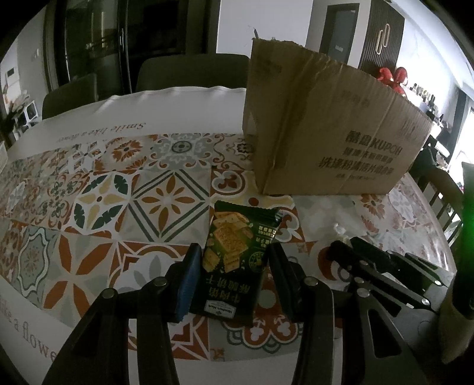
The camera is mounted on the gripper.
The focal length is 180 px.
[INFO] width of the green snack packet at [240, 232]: 4.1cm
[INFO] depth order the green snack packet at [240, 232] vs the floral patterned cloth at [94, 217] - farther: the floral patterned cloth
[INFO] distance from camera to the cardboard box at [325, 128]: 12.8cm
